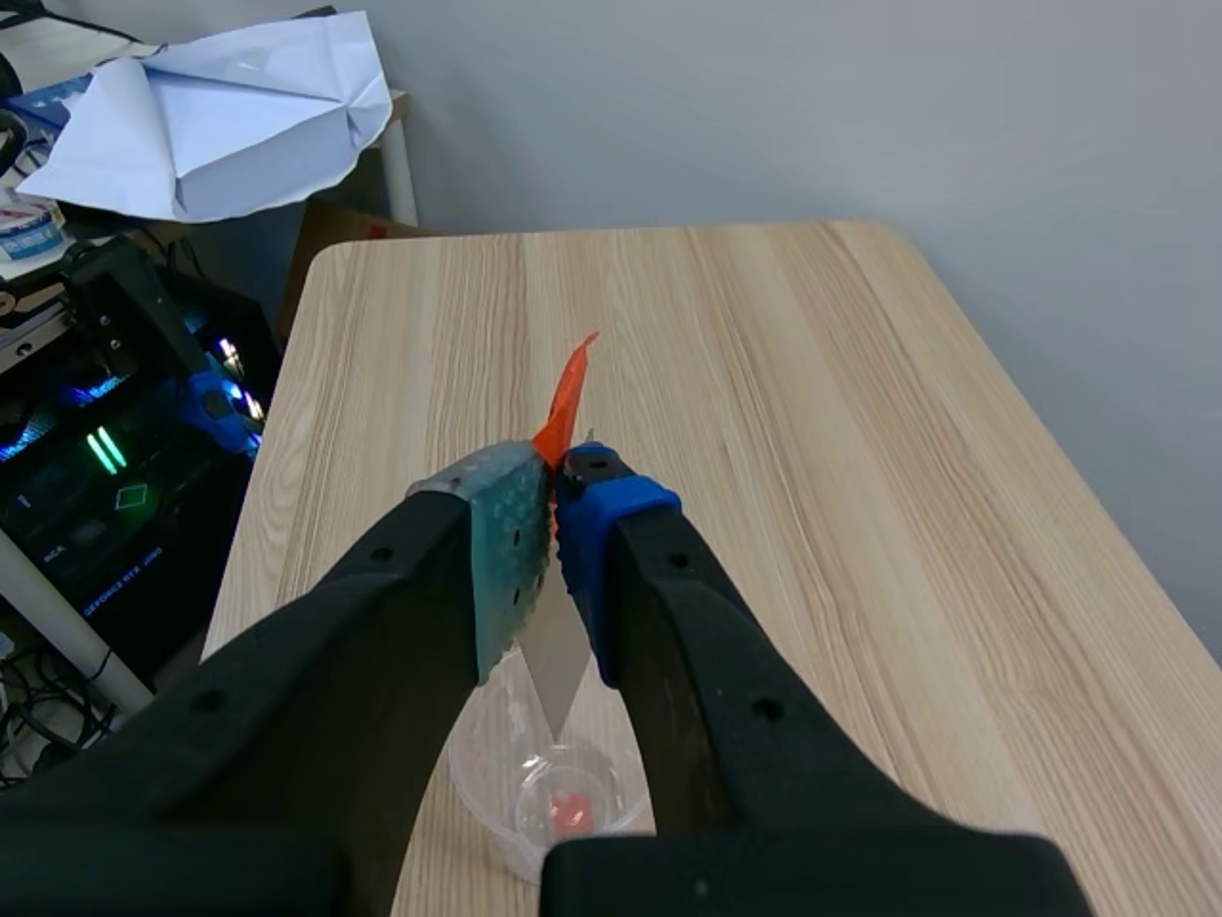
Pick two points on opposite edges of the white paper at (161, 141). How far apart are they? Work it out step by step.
True size ~ 34.9 cm
Edge pixels: (33, 174), (385, 86)
Apparent size = sqrt((385 - 33)**2 + (174 - 86)**2) = 363 px
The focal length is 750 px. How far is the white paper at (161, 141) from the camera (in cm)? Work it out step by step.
Distance from the camera = focal length * true size / apparent size = 750 * 34.9 / 363 = 72.1 cm
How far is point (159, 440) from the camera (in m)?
1.12
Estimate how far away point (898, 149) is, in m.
0.73
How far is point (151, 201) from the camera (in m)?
0.69
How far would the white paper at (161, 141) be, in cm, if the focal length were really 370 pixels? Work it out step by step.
Distance from the camera = focal length * true size / apparent size = 370 * 34.9 / 363 = 35.6 cm
